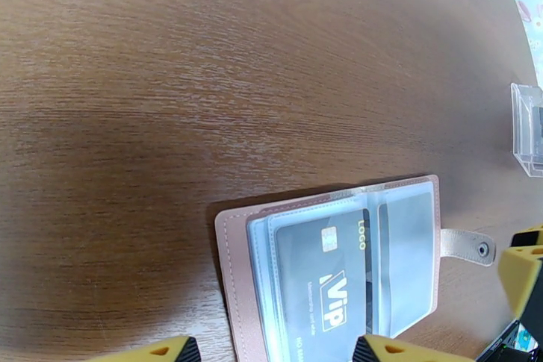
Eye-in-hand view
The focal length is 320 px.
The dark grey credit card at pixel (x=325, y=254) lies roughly 64 mm from the fingertips.
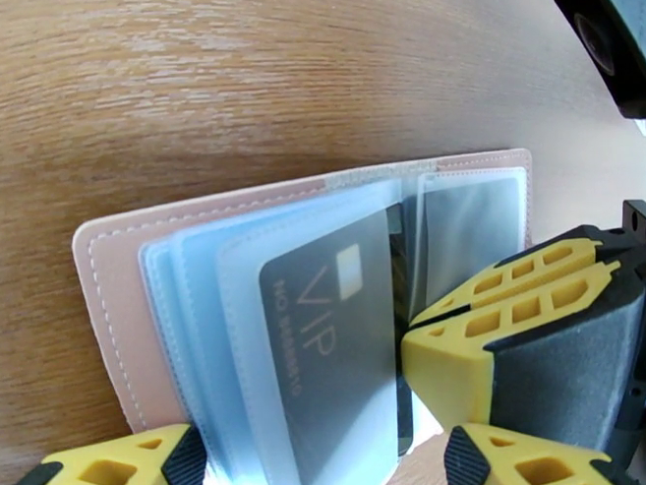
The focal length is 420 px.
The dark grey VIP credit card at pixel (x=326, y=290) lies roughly 37 mm from the fingertips.
